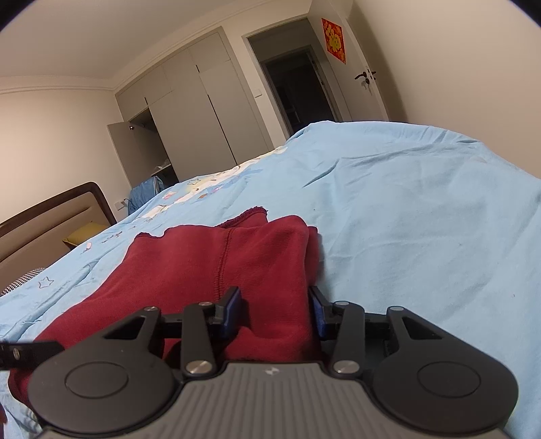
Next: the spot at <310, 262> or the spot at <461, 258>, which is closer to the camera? The spot at <461, 258> is closer.
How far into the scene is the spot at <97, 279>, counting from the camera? Around 0.433 meters.
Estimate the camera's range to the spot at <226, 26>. Approximately 2.233 meters.
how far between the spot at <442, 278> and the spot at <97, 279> Looks like 0.574 meters.
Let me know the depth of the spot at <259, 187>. Close to 0.536 meters.
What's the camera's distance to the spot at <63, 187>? The depth is 1.803 meters.
